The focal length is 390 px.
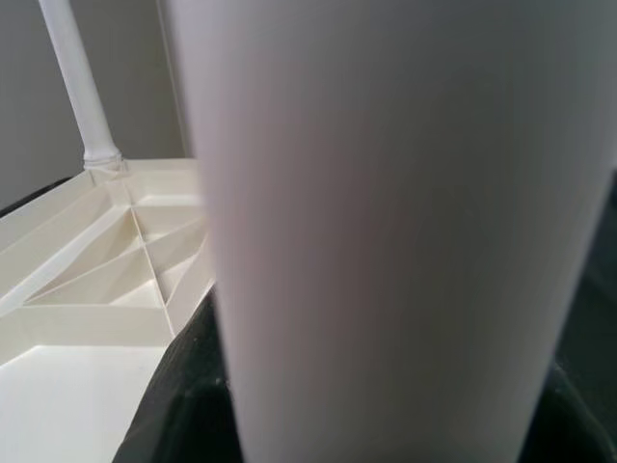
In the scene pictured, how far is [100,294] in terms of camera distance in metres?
0.270

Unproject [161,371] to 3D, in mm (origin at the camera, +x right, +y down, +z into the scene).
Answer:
(-23, 23, 61)

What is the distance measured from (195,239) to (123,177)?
17.6 cm

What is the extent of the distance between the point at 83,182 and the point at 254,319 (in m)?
0.450

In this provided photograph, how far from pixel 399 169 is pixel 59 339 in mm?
257

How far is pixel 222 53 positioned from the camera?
6.1 centimetres

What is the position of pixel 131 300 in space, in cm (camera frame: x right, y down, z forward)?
(-12.5, 5.3, 27.8)

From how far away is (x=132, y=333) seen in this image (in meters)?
0.231

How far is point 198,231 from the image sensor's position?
0.341m

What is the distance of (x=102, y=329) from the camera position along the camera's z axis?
0.232m

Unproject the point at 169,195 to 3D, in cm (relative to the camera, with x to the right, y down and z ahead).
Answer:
(-15.2, -3.3, 43.1)

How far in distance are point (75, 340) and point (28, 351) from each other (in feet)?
0.087

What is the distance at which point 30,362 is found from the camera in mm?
221

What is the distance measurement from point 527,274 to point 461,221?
0.030 m

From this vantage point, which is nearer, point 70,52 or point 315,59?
point 315,59

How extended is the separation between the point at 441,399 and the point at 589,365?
29 millimetres

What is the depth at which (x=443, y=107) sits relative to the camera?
0.043 meters

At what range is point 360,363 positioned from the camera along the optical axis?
0.054m

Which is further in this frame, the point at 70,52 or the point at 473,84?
the point at 70,52

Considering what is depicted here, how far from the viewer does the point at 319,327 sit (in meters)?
0.055

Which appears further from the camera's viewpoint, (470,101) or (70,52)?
(70,52)
